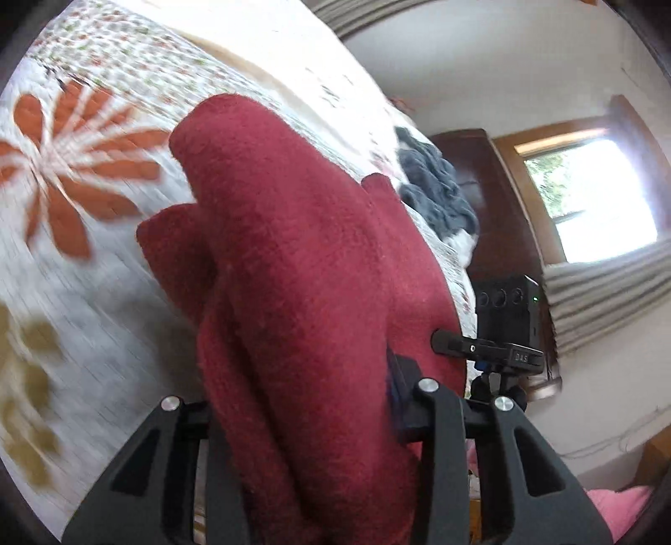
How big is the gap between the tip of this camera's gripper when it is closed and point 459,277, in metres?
1.01

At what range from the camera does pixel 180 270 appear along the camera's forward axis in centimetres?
9.5

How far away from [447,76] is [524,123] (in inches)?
26.72

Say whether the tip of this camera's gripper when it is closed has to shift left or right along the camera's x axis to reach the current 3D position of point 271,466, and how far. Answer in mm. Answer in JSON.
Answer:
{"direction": "left", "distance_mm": 18}

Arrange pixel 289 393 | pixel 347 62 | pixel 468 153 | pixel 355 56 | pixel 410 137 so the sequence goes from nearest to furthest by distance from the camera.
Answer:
pixel 289 393 → pixel 347 62 → pixel 410 137 → pixel 355 56 → pixel 468 153

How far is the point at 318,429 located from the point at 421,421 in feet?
0.11

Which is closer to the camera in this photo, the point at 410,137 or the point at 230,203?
the point at 230,203

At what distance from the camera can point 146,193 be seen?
138mm

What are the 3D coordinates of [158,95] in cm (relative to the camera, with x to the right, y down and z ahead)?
(-16.7, -16.8, 15.1)

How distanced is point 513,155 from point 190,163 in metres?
1.99

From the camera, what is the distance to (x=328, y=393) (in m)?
0.06

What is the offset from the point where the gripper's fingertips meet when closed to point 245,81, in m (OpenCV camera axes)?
(-0.127, -0.305, 0.137)

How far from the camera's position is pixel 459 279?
988 mm

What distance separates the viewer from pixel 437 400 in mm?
71

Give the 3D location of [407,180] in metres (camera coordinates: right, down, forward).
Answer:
(0.257, -0.348, 0.874)

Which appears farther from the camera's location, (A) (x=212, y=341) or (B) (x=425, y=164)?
(B) (x=425, y=164)

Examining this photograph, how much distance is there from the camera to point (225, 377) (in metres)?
0.07

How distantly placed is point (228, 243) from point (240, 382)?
0.130 ft

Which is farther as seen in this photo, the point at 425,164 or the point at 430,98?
the point at 430,98

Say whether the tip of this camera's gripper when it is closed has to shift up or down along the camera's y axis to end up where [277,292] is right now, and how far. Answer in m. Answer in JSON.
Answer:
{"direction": "up", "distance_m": 0.031}

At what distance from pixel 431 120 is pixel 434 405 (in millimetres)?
2175

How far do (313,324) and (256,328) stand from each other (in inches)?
0.58

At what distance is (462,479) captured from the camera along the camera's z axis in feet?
0.13

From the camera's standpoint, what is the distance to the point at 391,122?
96.7 cm

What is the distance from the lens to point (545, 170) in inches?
50.83

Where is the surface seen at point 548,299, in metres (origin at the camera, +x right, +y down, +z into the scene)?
(1.148, 0.130, 1.049)

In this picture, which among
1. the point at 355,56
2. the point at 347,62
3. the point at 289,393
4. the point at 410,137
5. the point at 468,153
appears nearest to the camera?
the point at 289,393
